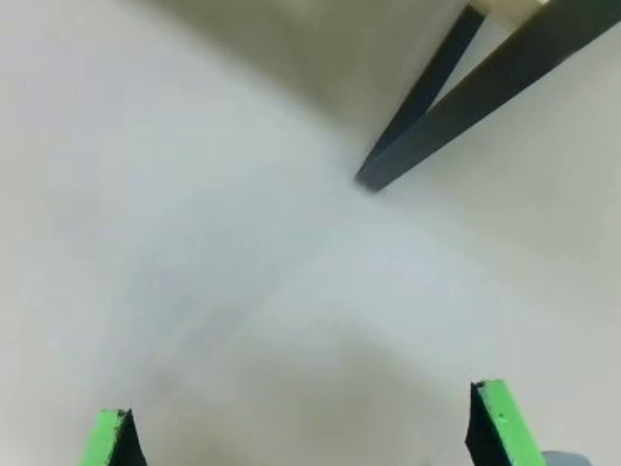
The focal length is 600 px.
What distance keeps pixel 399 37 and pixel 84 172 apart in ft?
0.53

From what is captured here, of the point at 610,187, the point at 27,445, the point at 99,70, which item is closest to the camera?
the point at 27,445

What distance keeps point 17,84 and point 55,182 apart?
5.3 cm

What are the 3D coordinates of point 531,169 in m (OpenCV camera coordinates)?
(0.108, -0.031, 0.280)

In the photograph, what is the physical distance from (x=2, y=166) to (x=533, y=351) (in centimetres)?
26.0

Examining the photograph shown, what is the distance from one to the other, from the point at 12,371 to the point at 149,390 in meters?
0.06

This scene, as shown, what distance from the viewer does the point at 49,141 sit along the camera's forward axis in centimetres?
24.9

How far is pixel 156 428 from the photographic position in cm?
24.1

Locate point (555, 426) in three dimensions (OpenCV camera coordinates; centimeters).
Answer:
(11.9, 9.4, 26.5)

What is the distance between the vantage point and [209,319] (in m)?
0.25

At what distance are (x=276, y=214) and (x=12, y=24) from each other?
15.9 centimetres

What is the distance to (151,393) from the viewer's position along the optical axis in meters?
0.24

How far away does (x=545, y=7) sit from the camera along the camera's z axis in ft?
0.35

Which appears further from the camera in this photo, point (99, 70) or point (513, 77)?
point (99, 70)

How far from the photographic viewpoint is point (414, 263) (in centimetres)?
26.5

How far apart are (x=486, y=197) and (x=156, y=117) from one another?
0.512 ft

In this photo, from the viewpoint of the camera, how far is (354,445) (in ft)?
0.82

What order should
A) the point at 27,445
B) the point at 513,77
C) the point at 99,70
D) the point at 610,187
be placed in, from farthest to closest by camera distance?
the point at 610,187
the point at 99,70
the point at 27,445
the point at 513,77

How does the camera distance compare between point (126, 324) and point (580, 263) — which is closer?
point (126, 324)

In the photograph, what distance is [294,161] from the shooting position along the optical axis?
264 mm

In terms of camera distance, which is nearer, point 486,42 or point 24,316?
point 24,316

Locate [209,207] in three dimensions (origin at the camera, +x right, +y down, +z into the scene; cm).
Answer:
(-4.3, -1.1, 25.6)

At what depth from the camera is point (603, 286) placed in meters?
0.28
